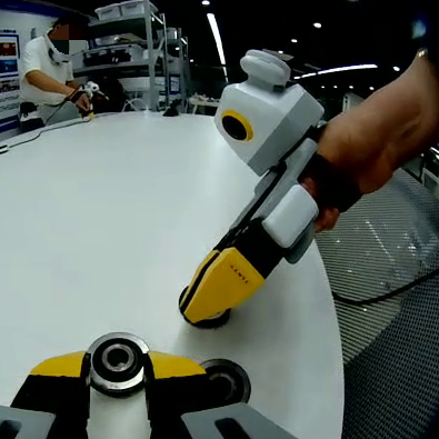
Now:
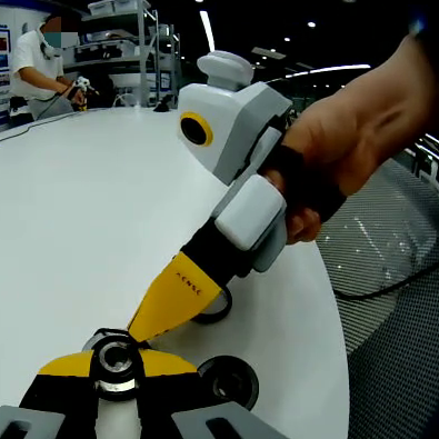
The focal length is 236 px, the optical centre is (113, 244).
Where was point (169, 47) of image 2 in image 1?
[177, 50]
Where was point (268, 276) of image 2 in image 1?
[268, 282]
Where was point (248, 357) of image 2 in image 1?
[242, 360]
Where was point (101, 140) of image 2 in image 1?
[111, 147]
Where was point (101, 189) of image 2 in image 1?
[110, 197]
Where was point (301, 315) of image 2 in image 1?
[300, 320]
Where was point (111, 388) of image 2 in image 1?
[112, 387]
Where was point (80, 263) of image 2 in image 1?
[88, 270]
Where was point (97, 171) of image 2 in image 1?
[106, 179]
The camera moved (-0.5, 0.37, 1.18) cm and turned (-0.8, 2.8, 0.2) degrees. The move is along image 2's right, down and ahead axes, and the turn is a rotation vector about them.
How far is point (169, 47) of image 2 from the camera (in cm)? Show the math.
Same point in image 1: (177, 50)
Lens distortion: too large to triangulate
Estimated depth ≈ 249.4 cm
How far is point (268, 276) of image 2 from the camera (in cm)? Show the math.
Same point in image 1: (268, 282)
Lens distortion: too large to triangulate
Estimated depth ≈ 18.5 cm
